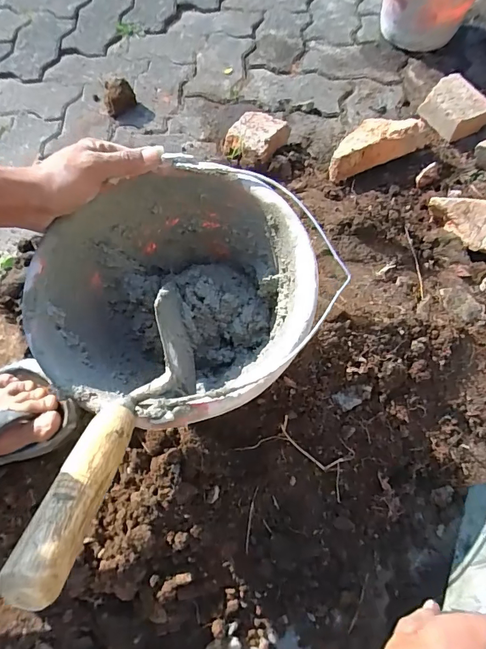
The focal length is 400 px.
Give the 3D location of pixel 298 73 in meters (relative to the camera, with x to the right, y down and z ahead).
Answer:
(0.123, -0.556, 0.893)

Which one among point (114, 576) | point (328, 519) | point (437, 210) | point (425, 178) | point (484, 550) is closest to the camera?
point (484, 550)

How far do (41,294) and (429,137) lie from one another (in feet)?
2.493

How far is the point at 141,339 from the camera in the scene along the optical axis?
1.488 feet

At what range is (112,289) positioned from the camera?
1.434ft

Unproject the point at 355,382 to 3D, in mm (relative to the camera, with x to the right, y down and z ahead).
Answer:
(141, 73, 503)

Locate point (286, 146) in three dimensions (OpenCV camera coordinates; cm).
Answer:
(8.4, -34.4, 77.9)

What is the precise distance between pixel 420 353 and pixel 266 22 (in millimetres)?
901

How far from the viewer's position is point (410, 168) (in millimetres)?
762

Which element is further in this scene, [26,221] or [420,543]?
[420,543]

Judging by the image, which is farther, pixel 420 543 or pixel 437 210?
pixel 437 210

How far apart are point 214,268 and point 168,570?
351 mm

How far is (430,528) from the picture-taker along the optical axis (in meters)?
0.522

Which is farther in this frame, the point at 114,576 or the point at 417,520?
the point at 417,520

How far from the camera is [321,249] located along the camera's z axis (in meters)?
0.579

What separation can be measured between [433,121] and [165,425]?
0.789 meters

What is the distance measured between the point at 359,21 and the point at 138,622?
1.246 metres

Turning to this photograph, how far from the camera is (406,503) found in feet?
1.722

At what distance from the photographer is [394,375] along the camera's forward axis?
0.510 metres

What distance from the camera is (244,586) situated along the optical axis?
477 mm

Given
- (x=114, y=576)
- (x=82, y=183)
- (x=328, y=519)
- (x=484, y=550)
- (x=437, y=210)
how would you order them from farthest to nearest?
(x=437, y=210), (x=328, y=519), (x=114, y=576), (x=484, y=550), (x=82, y=183)

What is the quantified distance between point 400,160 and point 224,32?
0.568 meters

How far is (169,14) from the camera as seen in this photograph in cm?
105.2
